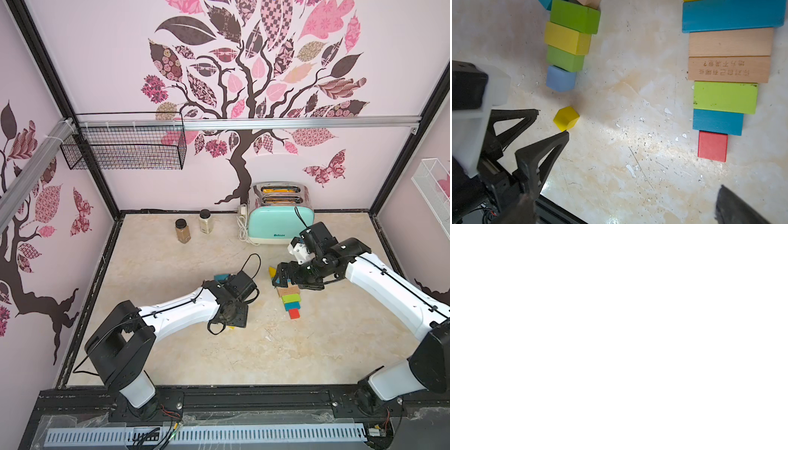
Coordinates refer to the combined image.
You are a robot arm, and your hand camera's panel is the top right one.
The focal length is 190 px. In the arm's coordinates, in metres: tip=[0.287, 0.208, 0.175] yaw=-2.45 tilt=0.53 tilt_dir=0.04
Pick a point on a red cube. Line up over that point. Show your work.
Red cube: at (712, 145)
Going straight down, the gripper lands at: (681, 120)
Offset right in the image ≈ 0.037 m
Offset up in the image ≈ -0.021 m
Image right, in the arm's axes = (cos(yaw), sin(yaw)) = (cos(-2.45), sin(-2.45)) = (-0.770, -0.638)
Image up, in the arm's axes = (-sin(yaw), cos(yaw)) = (0.638, -0.770)
Move = offset right × image right + offset up × image up = 0.037 × (-0.770, -0.638) + (-0.021) × (0.638, -0.770) = (-0.042, -0.007) m
New position = tip + move = (0.287, 0.208) + (-0.042, -0.007) = (0.245, 0.201) m
Distance to move = √((-0.042)² + (-0.007)²) = 0.043 m
Lined up to begin with (within 0.02 m)? 0.043 ≥ 0.02, so no
